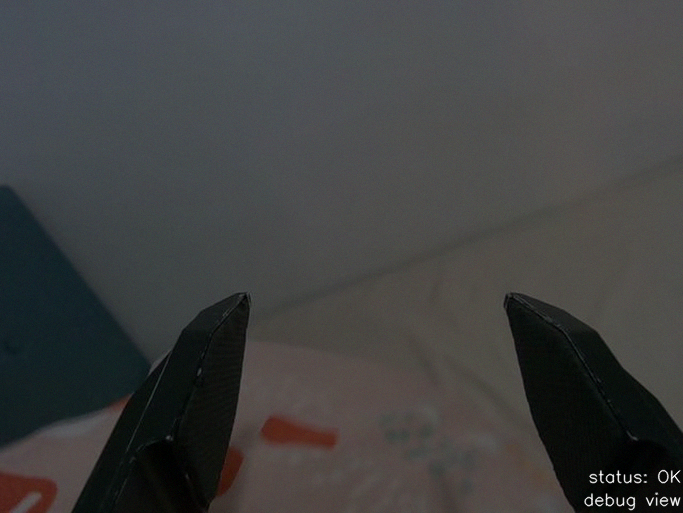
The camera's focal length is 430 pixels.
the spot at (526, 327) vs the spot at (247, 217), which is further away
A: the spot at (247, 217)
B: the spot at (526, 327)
A: the spot at (247, 217)

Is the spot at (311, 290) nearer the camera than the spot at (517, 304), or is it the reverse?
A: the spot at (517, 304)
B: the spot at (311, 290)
A: the spot at (517, 304)

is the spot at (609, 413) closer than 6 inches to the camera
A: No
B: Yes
B: Yes

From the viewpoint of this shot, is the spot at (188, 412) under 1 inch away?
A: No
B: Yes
A: No

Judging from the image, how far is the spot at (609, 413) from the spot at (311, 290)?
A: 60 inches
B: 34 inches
B: 34 inches

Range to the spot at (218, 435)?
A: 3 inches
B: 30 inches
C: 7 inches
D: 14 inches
A: 3 inches

